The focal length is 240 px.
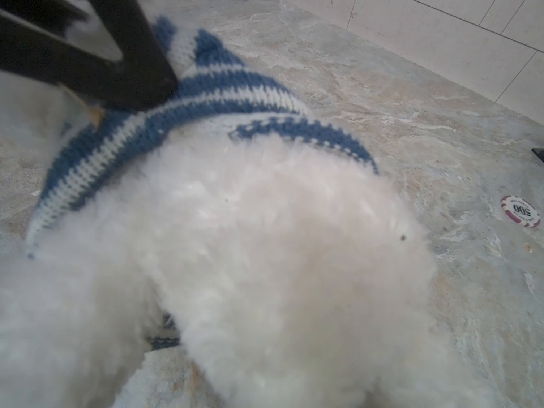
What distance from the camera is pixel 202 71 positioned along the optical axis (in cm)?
8.1

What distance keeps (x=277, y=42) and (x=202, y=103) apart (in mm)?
433

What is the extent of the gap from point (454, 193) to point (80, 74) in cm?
31.9

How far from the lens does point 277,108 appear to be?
3.09 inches

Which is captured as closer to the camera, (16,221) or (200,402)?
(200,402)

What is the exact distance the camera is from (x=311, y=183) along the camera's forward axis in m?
0.069

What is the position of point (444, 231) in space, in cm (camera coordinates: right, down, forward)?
(16.9, 2.6, 22.7)

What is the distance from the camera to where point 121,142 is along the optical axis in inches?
3.00

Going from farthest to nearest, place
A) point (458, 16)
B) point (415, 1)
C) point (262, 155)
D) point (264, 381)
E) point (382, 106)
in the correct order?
point (415, 1)
point (458, 16)
point (382, 106)
point (262, 155)
point (264, 381)

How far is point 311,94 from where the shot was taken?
1.144 feet

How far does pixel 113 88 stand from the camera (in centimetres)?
7.3

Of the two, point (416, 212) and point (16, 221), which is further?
point (416, 212)

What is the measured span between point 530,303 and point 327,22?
0.562m

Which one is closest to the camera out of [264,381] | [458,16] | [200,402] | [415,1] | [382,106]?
[264,381]

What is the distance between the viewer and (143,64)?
2.88 inches

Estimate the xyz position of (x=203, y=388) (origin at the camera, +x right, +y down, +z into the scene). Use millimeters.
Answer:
(-39, 100, 138)

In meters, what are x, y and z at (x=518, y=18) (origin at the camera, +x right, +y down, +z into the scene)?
(0.393, -0.274, 0.384)

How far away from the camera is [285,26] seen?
0.489 meters

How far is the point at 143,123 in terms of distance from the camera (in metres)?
0.077

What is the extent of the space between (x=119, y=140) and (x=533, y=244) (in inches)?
13.78

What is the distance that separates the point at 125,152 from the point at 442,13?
1.944ft

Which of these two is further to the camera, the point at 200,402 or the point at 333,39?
the point at 333,39

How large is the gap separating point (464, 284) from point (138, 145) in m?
0.249
